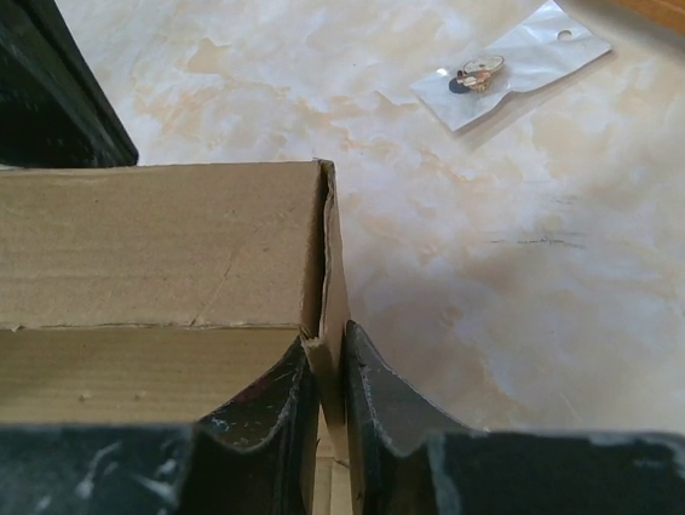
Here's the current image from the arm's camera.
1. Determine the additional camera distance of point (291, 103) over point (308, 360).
About 6.1 inches.
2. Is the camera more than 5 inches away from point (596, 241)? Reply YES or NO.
YES.
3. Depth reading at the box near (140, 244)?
About 4.2 inches.
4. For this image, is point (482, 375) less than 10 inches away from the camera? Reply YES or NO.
YES.
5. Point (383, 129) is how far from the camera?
About 9.2 inches.
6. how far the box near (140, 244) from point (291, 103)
About 7.1 inches.
